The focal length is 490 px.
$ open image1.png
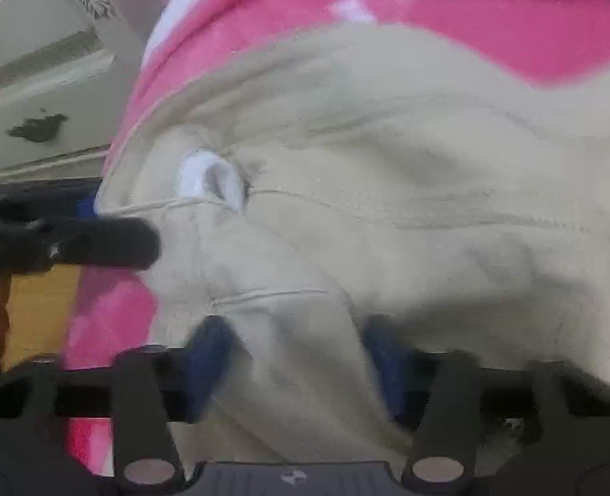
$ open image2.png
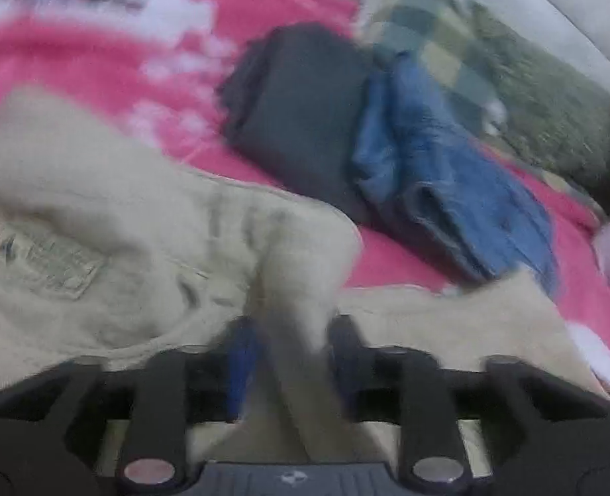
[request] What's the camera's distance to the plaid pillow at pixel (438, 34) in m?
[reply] 0.563 meters
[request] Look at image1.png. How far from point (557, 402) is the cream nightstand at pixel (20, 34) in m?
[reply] 0.680 meters
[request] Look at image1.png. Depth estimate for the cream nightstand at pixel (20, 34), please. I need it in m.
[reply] 0.523 meters
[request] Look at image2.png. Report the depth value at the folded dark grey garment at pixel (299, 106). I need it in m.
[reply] 0.274 meters
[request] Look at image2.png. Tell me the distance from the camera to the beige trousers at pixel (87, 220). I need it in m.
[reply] 0.126 meters
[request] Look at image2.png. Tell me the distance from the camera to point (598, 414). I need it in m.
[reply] 0.067 meters
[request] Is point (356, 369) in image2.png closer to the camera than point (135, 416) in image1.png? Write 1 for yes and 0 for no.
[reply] 0
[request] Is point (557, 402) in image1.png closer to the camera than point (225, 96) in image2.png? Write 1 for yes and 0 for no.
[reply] 1
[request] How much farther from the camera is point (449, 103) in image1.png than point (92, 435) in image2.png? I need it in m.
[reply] 0.097 meters
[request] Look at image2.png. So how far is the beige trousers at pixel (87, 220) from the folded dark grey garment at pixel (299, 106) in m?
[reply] 0.174 meters
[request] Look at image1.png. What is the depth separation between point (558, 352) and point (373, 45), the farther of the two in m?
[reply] 0.048 meters
